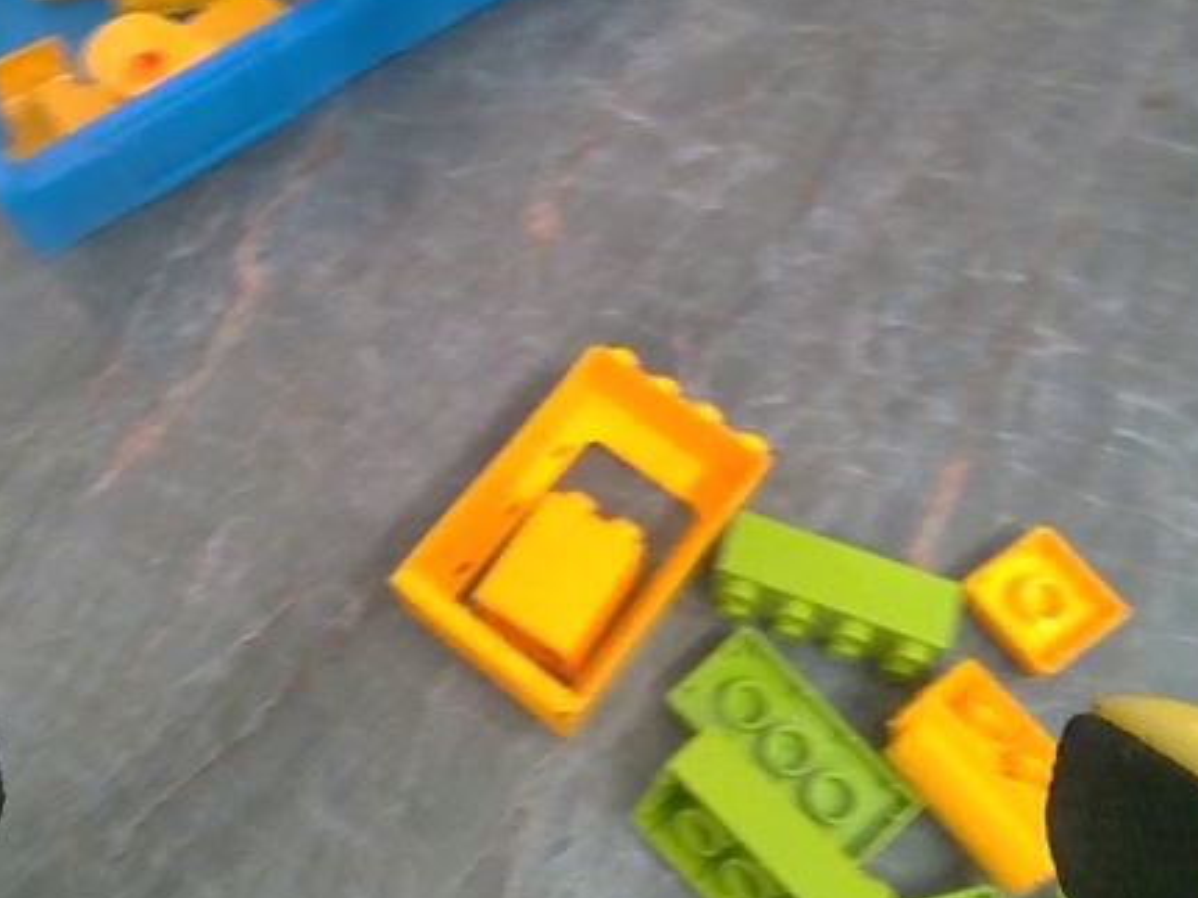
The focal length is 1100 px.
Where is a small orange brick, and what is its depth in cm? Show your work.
Location: (562, 585)
Opposite edges: (516, 641), (611, 514)
Apparent size = sqrt((611 - 516)^2 + (641 - 514)^2) = 159 px
Actual size ≈ 4.5 cm
Distance from the camera = focal length * actual size / apparent size = 1100 * 4.5 / 159 = 31.1 cm
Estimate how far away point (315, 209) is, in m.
0.426
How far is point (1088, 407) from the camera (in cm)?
35.2
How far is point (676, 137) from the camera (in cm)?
42.6
